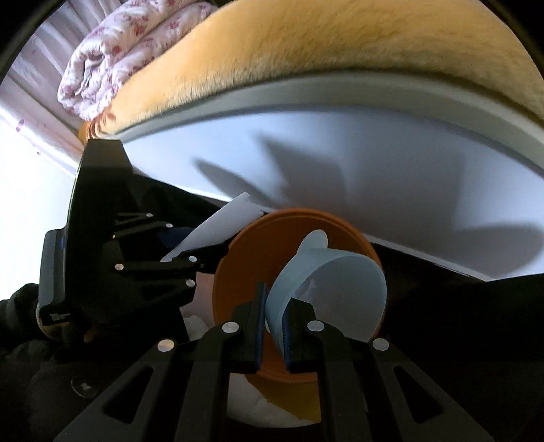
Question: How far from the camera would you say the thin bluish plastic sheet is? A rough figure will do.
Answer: Around 13 cm.

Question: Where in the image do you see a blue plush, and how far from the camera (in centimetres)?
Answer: I'd need a view that shows the blue plush, and this one doesn't.

